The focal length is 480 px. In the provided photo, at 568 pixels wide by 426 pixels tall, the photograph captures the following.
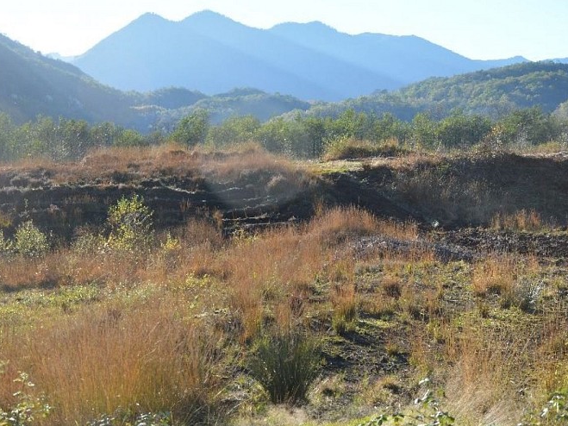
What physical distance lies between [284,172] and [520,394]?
11.0m

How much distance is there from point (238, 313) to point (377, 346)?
1.54m

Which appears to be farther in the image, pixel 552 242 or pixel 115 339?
pixel 552 242

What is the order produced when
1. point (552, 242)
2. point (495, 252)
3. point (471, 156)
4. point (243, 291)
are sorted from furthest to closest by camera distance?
point (471, 156) → point (552, 242) → point (495, 252) → point (243, 291)

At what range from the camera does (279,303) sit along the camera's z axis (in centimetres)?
555

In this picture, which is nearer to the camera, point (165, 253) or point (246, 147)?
point (165, 253)

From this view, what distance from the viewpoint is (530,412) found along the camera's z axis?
2.89 meters

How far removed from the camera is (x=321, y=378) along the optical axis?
4.09 meters

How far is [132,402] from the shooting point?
10.2 ft

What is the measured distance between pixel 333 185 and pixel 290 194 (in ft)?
4.36

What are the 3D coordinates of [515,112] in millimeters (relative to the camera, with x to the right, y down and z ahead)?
(25521, -11053, 52790)

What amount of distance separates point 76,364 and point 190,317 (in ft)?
4.60

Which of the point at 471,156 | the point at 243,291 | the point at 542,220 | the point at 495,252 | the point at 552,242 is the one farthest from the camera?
the point at 471,156

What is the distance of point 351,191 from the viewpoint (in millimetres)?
13554

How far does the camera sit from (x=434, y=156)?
15.0 metres

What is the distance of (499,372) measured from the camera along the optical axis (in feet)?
11.9

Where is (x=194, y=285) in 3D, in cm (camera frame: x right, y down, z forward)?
(-117, 95, 626)

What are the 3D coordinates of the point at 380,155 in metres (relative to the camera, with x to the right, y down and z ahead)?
(3.31, -1.97, 16.47)

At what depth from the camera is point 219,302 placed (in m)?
5.73

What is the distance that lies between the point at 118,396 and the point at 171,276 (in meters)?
4.03

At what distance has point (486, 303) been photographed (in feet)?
19.0

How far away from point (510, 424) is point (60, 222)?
12.0m

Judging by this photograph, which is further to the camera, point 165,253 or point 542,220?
point 542,220
